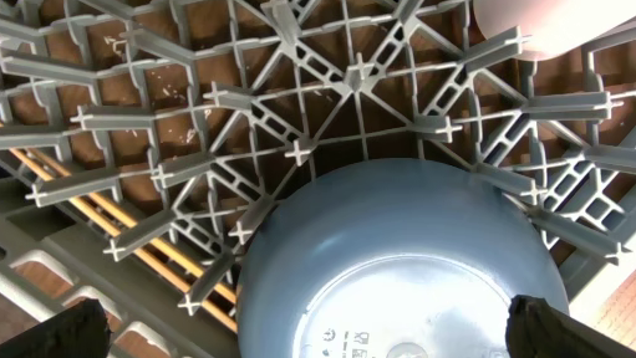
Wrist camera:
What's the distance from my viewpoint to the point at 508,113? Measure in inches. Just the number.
10.8
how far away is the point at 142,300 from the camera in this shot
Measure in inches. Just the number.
10.7
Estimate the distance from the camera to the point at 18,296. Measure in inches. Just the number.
8.6
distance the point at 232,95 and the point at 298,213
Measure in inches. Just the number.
3.1
